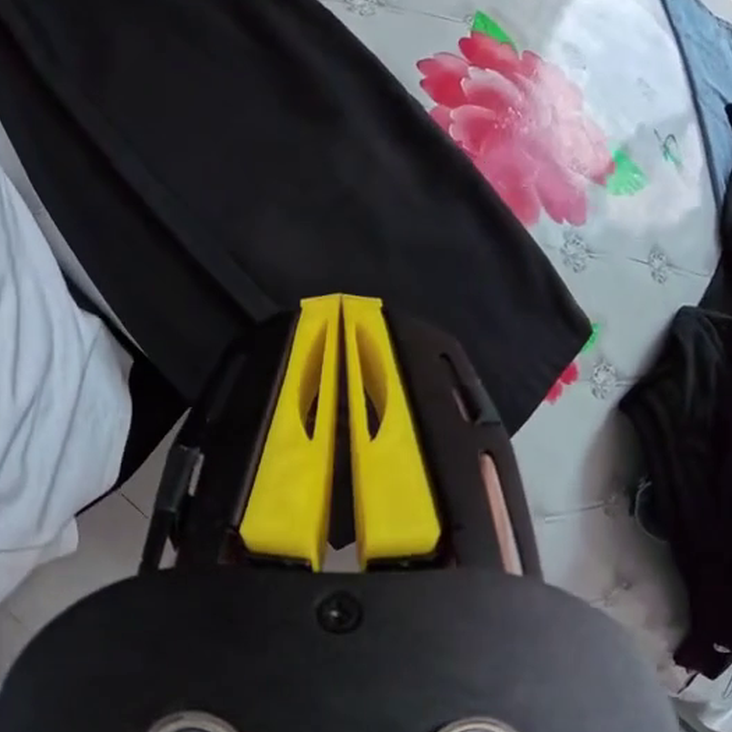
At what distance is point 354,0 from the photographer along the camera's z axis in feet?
0.905

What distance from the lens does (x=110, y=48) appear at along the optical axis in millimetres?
228

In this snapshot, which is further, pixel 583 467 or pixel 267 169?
pixel 583 467

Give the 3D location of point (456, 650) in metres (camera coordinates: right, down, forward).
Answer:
(0.013, 0.039, 0.046)

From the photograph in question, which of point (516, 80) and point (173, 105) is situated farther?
point (516, 80)

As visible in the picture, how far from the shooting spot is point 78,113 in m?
0.230

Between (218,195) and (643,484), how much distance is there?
1.547ft

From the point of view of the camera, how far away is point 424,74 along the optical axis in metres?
0.292

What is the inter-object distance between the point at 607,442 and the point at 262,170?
398 millimetres

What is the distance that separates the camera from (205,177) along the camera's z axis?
0.851ft

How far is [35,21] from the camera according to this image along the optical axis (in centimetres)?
20.2

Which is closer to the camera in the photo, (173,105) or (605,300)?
(173,105)

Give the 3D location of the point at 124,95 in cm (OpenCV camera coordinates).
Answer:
(-20.3, -22.6, 23.8)

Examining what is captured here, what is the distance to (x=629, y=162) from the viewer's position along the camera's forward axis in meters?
0.341

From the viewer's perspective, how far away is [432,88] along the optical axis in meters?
0.294

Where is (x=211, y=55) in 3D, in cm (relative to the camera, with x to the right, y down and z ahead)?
(-13.0, -26.6, 24.9)

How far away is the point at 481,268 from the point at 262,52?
0.872 ft

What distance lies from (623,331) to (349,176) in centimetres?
30.0

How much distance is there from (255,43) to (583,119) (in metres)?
0.340

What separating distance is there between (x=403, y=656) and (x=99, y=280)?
0.314 metres

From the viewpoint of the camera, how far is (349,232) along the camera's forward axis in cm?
27.7
